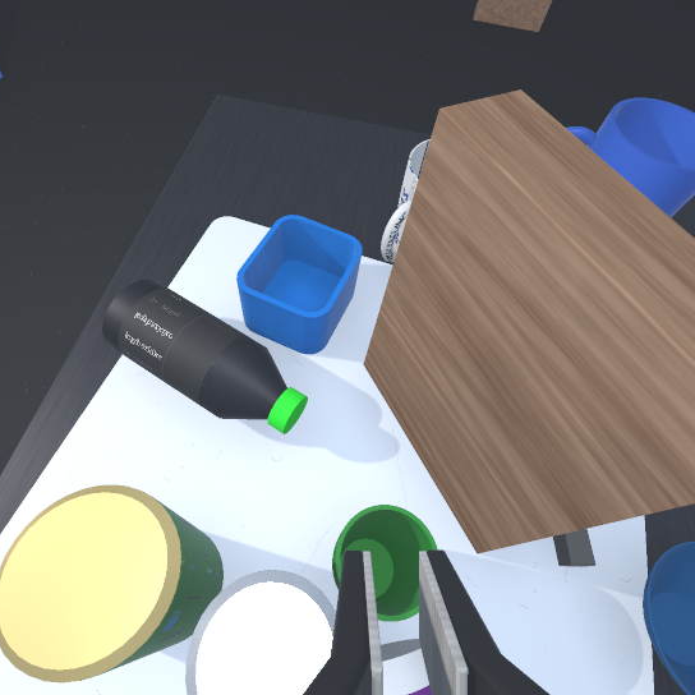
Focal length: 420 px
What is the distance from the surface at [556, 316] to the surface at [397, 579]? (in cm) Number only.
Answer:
19.3
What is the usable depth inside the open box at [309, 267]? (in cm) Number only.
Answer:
4.9
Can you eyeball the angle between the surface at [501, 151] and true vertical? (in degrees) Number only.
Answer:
90
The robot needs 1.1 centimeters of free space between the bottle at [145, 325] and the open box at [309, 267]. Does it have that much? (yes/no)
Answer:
yes
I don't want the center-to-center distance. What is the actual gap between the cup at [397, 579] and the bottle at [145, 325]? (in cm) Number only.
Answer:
7.4
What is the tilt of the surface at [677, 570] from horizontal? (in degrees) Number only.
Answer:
52
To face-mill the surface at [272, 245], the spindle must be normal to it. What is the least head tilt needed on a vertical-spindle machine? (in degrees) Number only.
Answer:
89
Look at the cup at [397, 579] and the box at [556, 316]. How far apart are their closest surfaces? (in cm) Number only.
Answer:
4.5
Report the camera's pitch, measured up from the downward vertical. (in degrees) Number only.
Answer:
31
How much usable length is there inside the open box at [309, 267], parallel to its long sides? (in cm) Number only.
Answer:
8.1
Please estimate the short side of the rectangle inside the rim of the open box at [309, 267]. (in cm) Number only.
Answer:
6.7
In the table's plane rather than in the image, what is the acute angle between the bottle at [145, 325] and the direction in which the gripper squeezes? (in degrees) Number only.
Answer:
32
